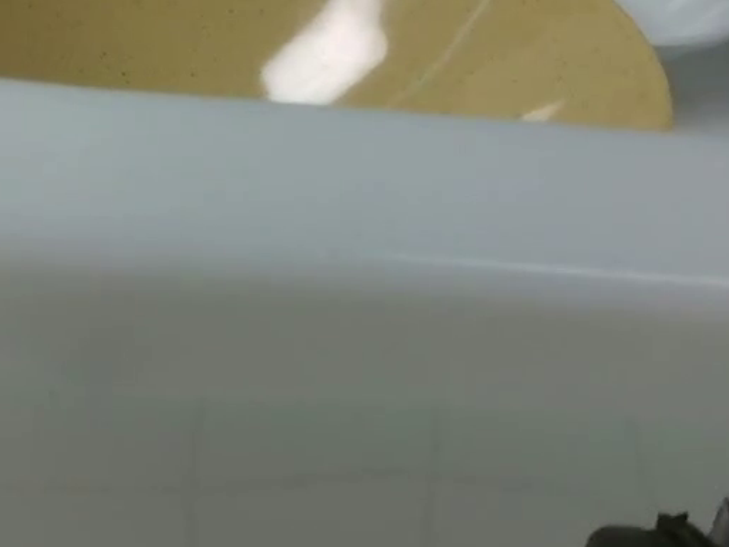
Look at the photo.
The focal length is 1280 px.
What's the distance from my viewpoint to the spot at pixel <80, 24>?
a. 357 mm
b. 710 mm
a
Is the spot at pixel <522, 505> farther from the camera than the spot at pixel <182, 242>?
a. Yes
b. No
a
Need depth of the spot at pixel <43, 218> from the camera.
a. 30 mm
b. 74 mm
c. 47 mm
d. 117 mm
d
